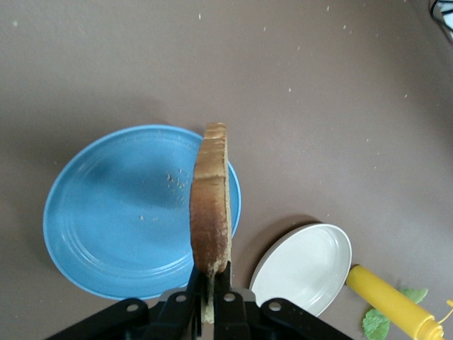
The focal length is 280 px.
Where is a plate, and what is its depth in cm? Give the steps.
Position in the image: (112, 212)
Edges: (113, 299), (126, 129)
Span in pixels = √((126 − 113)² + (299 − 129)²) = 170 px
Physical span ≈ 18.5 cm
Distance = focal length × physical span / span in pixels = 280 × 18.5 / 170 = 30.5 cm
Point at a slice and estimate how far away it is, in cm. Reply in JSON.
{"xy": [211, 212], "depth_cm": 13.0}
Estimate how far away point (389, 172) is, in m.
0.487
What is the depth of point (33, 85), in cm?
23.3
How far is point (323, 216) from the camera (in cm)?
44.8
